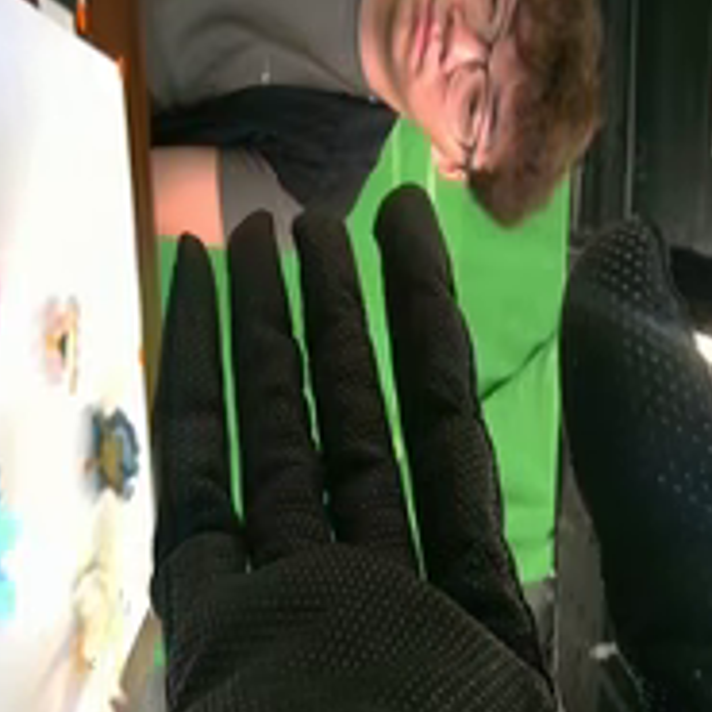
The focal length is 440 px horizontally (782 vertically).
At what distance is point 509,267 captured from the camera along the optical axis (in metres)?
1.512

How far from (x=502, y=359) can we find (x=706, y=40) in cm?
143.5

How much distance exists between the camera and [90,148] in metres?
0.337

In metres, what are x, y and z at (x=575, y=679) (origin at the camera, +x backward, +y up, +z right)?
(-2.920, -1.211, 1.458)

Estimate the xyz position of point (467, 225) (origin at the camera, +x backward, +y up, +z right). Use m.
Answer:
(-1.495, 0.251, 0.379)

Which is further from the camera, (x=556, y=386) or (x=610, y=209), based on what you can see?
(x=610, y=209)

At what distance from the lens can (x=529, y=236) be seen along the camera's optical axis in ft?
4.941

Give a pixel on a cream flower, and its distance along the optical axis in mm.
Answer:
(98, 610), 299 mm

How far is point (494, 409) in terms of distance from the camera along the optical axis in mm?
1531

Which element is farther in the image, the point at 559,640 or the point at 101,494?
the point at 559,640

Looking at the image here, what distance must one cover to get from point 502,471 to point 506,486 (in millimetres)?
34

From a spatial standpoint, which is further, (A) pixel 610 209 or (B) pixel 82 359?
(A) pixel 610 209

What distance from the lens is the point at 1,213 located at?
23.9 centimetres

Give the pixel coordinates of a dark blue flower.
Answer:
(113, 452)

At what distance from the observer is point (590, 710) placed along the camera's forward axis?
278.4 centimetres

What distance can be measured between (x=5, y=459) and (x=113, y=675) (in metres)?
0.119

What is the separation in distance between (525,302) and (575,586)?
1848 mm

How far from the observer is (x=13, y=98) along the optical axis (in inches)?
9.88

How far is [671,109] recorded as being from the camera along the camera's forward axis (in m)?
2.182
